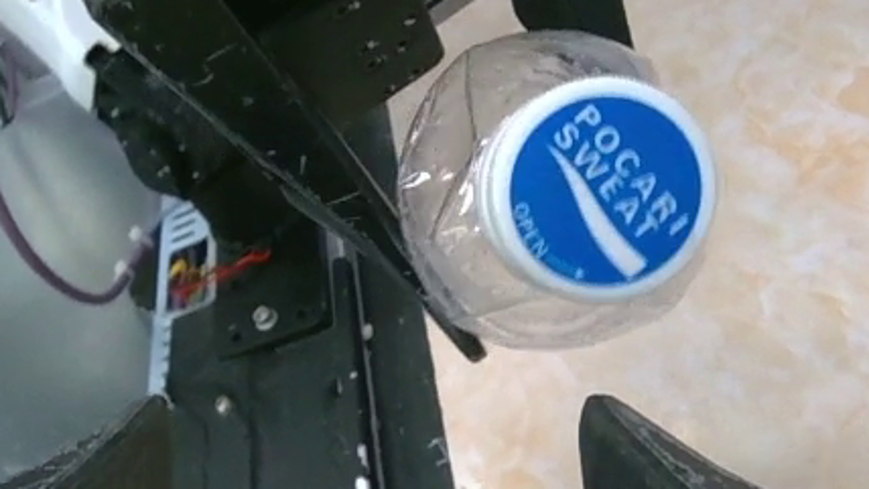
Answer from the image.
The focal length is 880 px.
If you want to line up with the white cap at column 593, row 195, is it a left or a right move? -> Right.
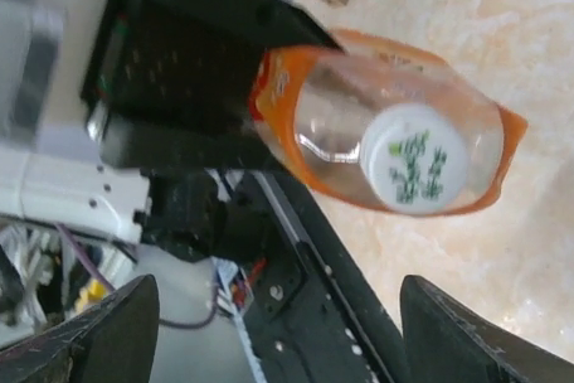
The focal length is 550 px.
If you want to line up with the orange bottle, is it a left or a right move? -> Right.
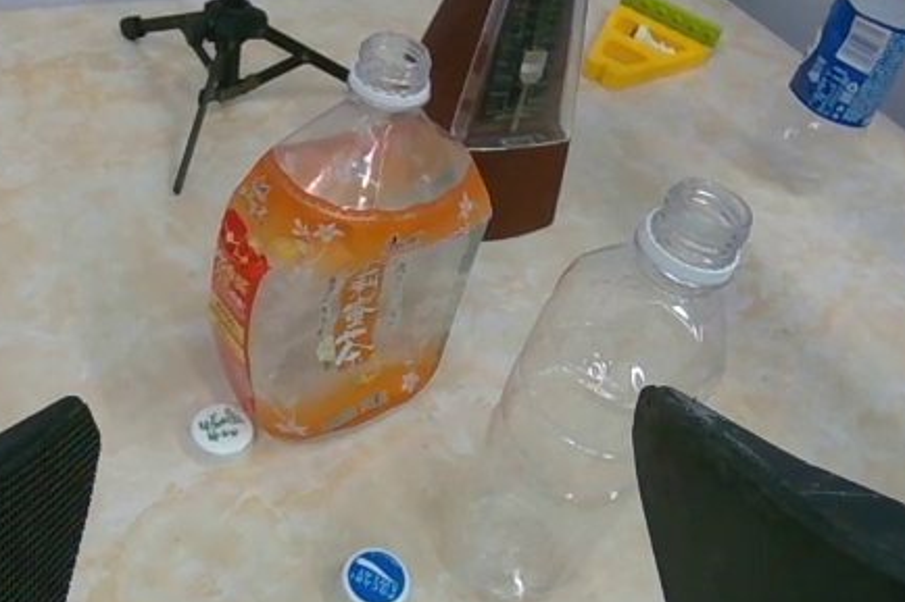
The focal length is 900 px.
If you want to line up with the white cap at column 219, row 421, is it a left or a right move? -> Left.
